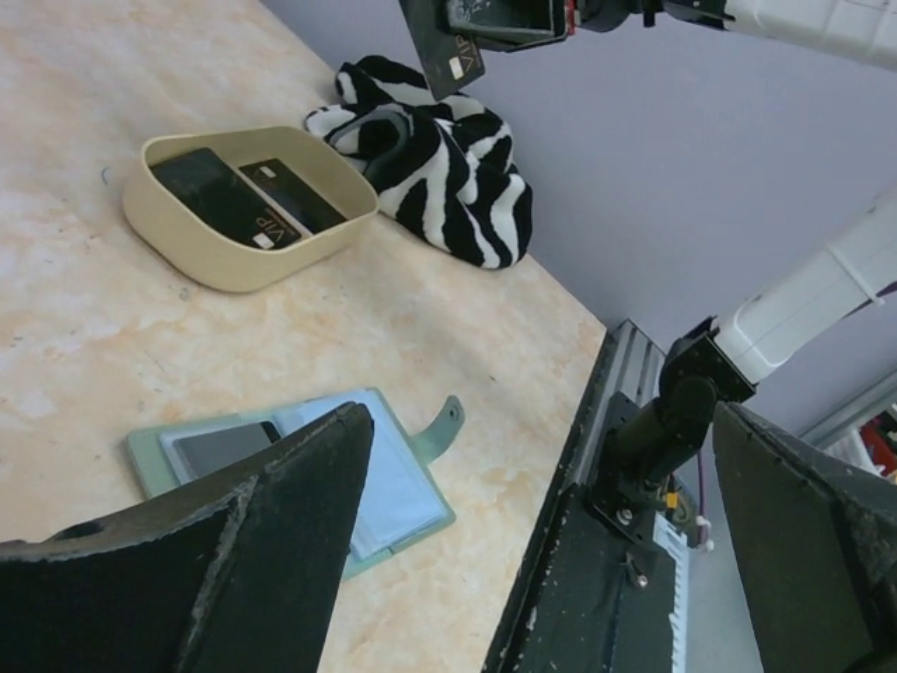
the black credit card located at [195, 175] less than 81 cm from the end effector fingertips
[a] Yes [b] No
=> a
